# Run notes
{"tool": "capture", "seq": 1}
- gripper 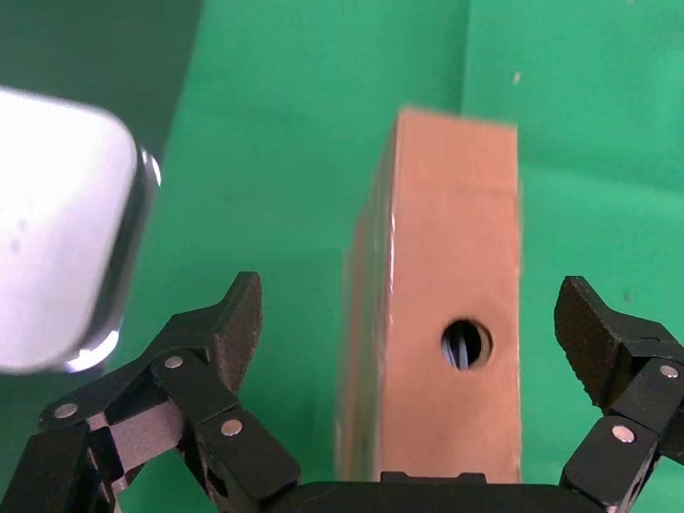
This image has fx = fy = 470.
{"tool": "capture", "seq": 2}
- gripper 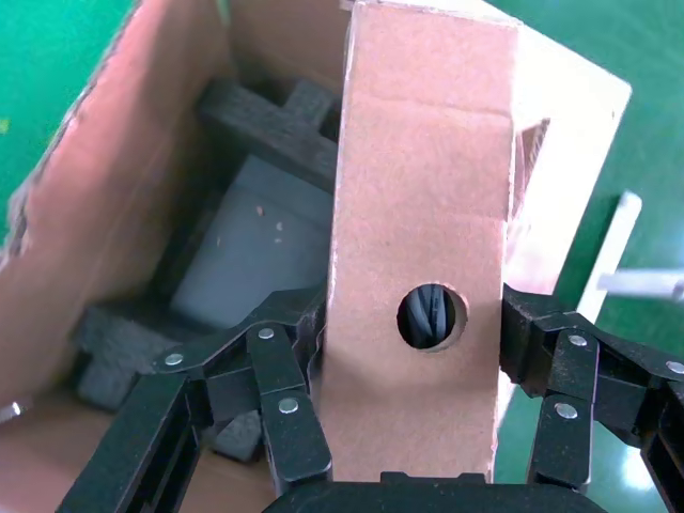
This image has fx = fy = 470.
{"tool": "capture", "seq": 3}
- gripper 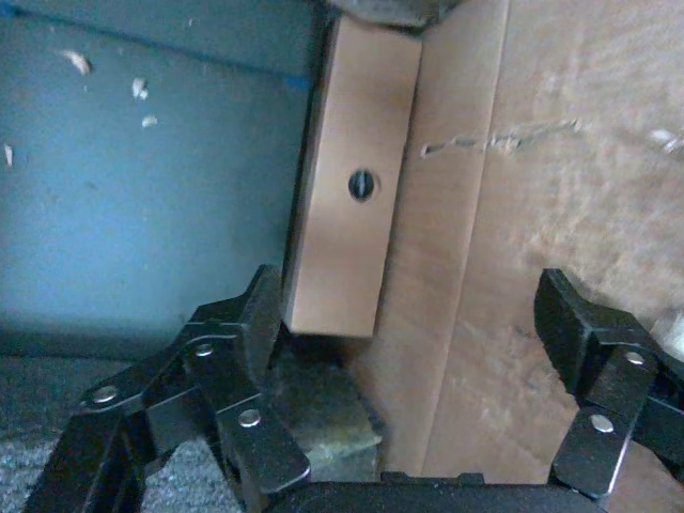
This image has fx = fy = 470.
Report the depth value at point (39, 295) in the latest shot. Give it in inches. 11.3 inches
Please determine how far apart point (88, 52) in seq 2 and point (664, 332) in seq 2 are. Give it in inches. 57.9 inches
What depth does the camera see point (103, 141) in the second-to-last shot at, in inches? 14.2 inches
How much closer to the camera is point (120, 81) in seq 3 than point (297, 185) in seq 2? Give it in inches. 12.0 inches
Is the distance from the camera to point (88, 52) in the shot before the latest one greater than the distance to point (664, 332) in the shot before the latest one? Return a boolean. false
